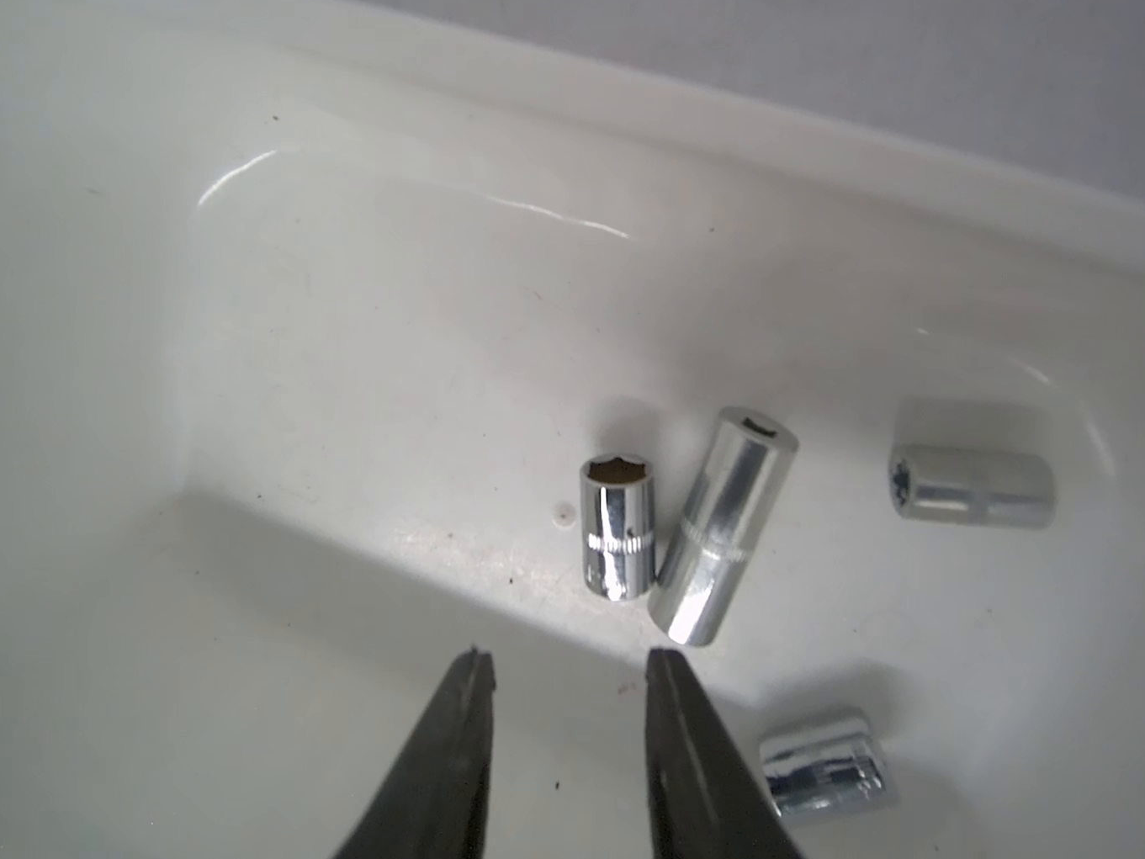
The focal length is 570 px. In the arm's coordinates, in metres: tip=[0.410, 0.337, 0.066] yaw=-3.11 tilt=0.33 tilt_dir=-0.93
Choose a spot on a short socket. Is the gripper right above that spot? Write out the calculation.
Short socket: at (616, 477)
Spot straight below the gripper: (605, 565)
Error right in the picture: about 0.003 m
Error up in the picture: about 0.021 m
Picture right, in the arm's axes = (cos(yaw), sin(yaw)) = (cos(-3.11), sin(-3.11)) = (-1.000, -0.032)
Picture up, in the arm's axes = (-sin(yaw), cos(yaw)) = (0.032, -1.000)
Move = error right * picture right + error up * picture up = 0.003 * (-1.000, -0.032) + 0.021 * (0.032, -1.000) = (-0.002, -0.021) m
New position = tip + move = (0.410, 0.337) + (-0.002, -0.021) = (0.408, 0.316) m
Distance to move = sqrt((-0.002)^2 + (-0.021)^2) = 0.021 m
Lined up (within 0.02 m)? 0.021 >= 0.02, so no
